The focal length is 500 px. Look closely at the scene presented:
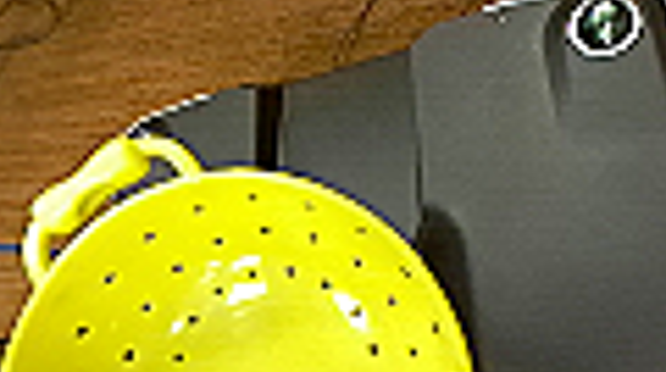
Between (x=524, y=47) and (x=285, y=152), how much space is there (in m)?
0.293

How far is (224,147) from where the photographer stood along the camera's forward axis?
1.945ft

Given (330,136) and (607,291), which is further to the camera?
(330,136)

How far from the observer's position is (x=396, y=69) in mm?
549

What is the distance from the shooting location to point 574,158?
0.386 metres

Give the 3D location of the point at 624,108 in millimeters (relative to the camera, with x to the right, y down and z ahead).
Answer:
(230, -62, 374)

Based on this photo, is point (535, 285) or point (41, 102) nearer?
point (535, 285)

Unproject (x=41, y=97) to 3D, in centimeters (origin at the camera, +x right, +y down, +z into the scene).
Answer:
(-57.8, -17.9, 107.2)

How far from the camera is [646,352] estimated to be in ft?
1.072

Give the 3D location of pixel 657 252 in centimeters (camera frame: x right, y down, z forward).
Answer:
(23.5, 4.8, 34.0)

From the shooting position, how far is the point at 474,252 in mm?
407

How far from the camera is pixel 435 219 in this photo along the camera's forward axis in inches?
16.92

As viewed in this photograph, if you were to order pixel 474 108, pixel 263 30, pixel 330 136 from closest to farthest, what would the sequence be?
1. pixel 474 108
2. pixel 330 136
3. pixel 263 30

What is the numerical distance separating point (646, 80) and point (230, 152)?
423 millimetres

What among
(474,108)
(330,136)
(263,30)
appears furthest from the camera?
(263,30)

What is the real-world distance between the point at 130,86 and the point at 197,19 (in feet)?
0.607

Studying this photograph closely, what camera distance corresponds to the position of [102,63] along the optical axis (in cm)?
104.7

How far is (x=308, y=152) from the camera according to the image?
58.0cm

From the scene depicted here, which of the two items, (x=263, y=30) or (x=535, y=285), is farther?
(x=263, y=30)

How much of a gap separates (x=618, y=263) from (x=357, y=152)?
0.278m

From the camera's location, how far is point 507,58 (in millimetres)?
434

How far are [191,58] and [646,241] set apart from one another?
2.673 feet

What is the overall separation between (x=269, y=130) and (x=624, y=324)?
415 millimetres
